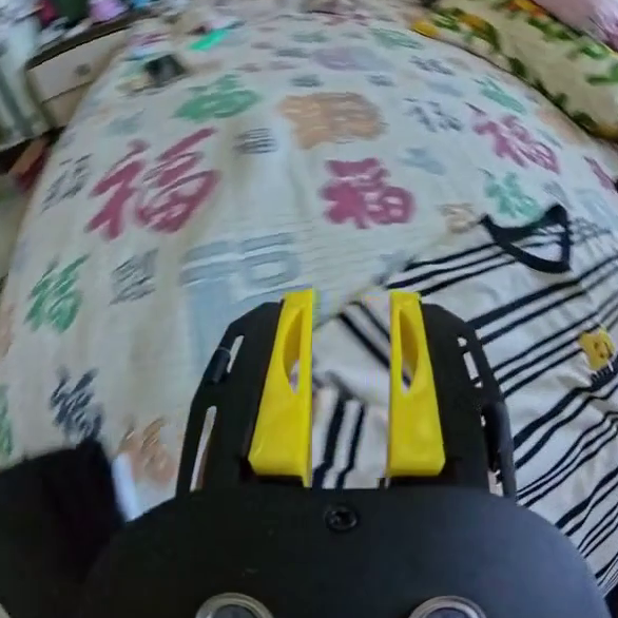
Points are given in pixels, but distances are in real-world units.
Prompt: Any idea how far the spot at (117, 161) is from the spot at (564, 499)? No need to be exact. Tell me briefly.
Response: I get 82 centimetres.

Prompt: Given the spot at (186, 112) and the spot at (104, 206), return the one closer to the camera. Tell me briefly.
Response: The spot at (104, 206) is closest.

Prompt: What's the camera depth reading for the spot at (124, 291)? No need to be exact. Tell me briefly.
Response: About 32 centimetres.

Prompt: How far is the spot at (186, 112) located from the spot at (104, 206)? No need to be exact. Tell me briefly.
Response: approx 24 centimetres

Prompt: how far away is the spot at (117, 161) from the camera in this shot
No need to be exact. Tell me briefly.
Response: It's about 41 centimetres away.

